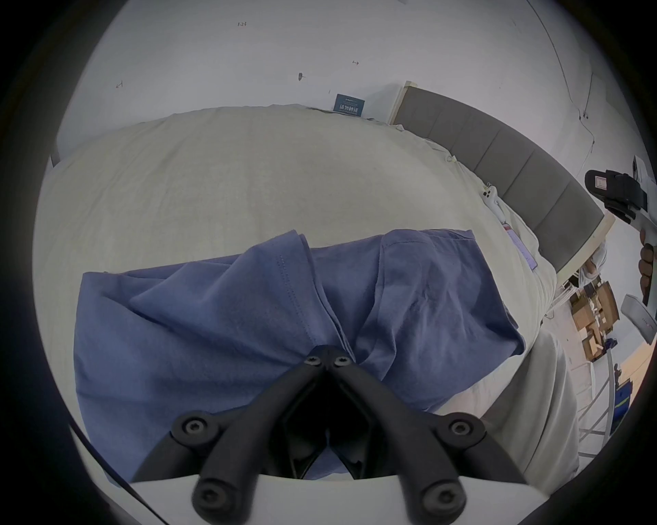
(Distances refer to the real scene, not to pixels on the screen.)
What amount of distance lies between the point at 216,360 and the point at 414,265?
6.43 inches

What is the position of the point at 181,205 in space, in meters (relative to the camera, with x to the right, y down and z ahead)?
(-0.167, -0.065, 0.173)

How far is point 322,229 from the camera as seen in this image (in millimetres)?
204

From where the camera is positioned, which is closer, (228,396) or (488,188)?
(228,396)

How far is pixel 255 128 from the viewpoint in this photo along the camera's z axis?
1.206 ft

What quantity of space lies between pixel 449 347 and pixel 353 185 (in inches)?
9.80

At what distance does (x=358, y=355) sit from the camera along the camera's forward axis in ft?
0.40

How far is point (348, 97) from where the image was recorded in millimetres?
822

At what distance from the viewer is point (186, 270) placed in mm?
116

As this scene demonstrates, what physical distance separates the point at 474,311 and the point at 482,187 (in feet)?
2.01

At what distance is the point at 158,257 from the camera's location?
13.1cm

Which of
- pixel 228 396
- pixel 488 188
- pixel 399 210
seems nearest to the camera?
pixel 228 396

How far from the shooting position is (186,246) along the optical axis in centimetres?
14.7

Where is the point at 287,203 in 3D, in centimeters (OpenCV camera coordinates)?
(-4.8, -7.0, 21.6)

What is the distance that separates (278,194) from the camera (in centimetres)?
22.1

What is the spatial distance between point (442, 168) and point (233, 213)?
1.979 feet

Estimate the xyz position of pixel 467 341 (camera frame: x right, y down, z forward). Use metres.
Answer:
(0.123, 0.070, 0.135)

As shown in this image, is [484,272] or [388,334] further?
[484,272]

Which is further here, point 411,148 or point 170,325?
point 411,148

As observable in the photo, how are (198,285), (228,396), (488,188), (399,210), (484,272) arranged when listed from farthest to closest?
(488,188)
(399,210)
(484,272)
(198,285)
(228,396)

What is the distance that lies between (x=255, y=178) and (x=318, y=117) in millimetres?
533

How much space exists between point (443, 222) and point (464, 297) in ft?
0.60

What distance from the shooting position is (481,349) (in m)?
0.13
